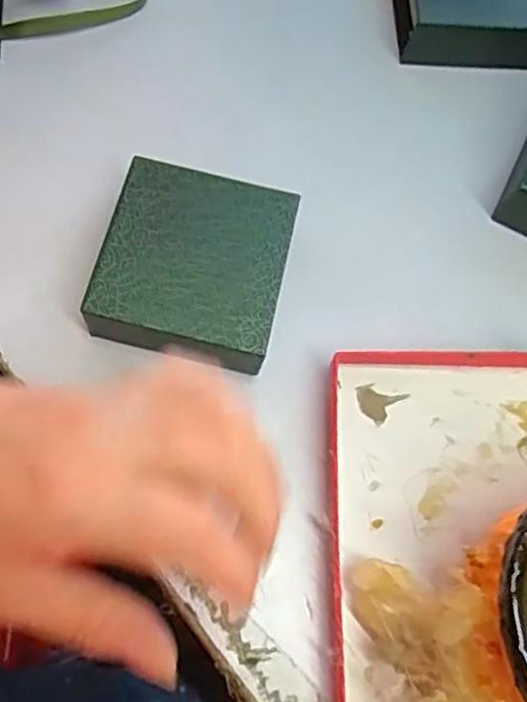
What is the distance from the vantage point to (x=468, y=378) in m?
0.344

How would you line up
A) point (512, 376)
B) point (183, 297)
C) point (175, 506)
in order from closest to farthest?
point (175, 506) → point (183, 297) → point (512, 376)

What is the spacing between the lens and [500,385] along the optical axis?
1.129 feet

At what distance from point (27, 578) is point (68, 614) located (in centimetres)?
1.7

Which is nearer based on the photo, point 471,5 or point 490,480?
point 490,480

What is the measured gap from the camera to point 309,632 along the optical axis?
0.310 m

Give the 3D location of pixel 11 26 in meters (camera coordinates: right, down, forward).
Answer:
(-0.155, -0.200, 0.383)

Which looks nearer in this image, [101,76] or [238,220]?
[238,220]

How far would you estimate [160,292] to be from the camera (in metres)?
0.313

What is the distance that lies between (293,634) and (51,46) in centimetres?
36.1

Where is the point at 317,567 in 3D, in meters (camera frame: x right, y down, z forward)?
(0.025, 0.102, 0.322)

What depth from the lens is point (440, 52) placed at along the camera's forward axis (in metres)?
0.412

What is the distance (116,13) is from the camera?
1.302ft

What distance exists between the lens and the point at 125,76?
42.7 centimetres

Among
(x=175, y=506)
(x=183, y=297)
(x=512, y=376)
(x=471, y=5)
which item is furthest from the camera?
(x=471, y=5)

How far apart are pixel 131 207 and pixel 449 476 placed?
0.677 ft

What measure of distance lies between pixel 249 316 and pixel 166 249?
0.054 metres

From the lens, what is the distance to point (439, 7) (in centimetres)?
39.4

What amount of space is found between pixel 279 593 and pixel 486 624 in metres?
0.092

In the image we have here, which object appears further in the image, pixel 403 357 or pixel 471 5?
pixel 471 5

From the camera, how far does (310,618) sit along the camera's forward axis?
1.024ft

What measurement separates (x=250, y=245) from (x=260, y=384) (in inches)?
2.84

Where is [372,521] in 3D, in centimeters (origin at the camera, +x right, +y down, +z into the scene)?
(5.1, 8.0, 32.4)
